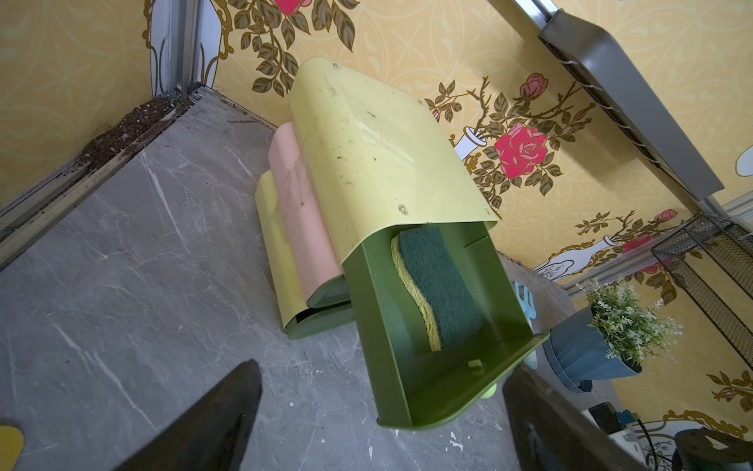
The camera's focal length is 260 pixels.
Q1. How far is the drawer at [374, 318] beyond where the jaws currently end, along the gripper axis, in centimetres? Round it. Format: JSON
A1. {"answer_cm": 8}

